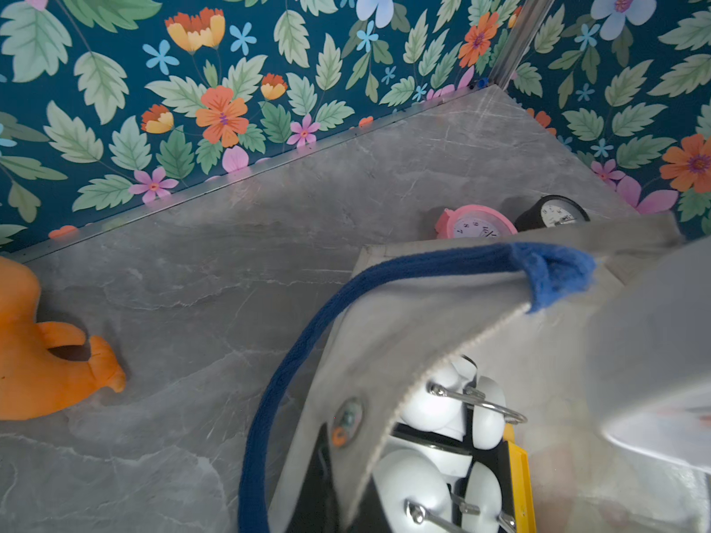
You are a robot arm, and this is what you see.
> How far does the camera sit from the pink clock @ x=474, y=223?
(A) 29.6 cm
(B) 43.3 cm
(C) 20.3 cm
(B) 43.3 cm
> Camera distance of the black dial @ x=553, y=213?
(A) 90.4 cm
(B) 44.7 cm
(B) 44.7 cm
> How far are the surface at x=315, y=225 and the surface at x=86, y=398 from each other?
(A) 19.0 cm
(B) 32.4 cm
(B) 32.4 cm
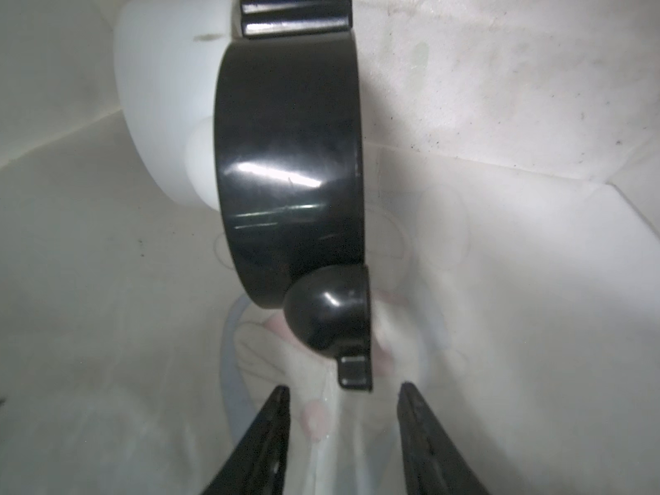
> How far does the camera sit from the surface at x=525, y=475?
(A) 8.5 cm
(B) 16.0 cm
(B) 16.0 cm
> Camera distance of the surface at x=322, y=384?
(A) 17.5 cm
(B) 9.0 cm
(A) 17.5 cm
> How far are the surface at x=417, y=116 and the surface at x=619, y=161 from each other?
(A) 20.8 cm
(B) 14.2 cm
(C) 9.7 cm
(A) 20.8 cm
